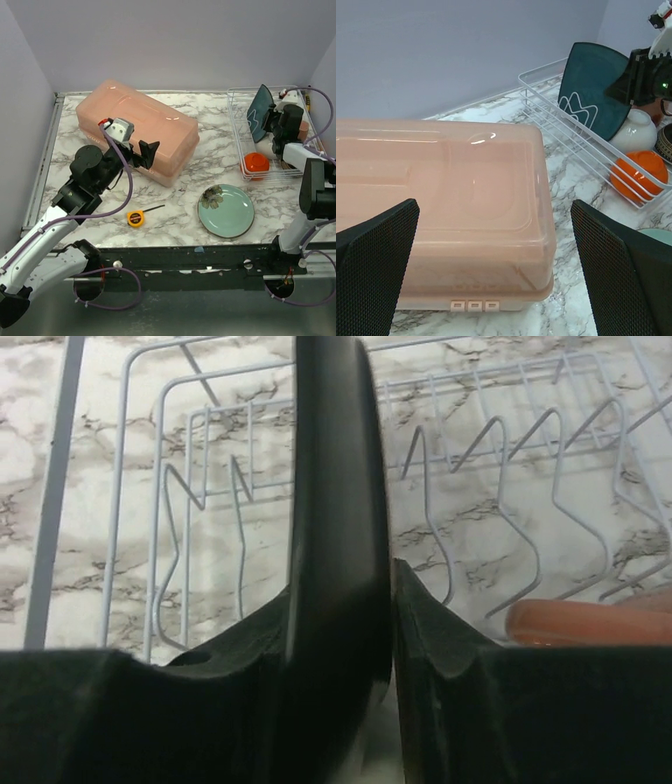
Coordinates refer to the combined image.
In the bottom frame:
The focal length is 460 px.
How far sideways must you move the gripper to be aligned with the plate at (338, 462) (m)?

left by 0.002m

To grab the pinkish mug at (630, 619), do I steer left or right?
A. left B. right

B. right

